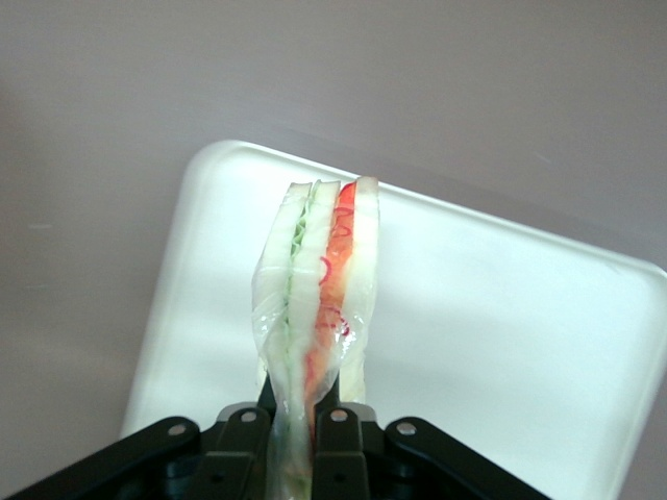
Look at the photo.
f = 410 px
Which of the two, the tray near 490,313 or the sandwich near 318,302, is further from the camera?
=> The tray.
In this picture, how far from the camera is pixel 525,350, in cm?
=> 31.0 centimetres.
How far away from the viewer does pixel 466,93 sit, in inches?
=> 11.4 inches.
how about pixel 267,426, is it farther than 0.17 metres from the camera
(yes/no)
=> No.
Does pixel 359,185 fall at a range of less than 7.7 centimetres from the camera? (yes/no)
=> No.
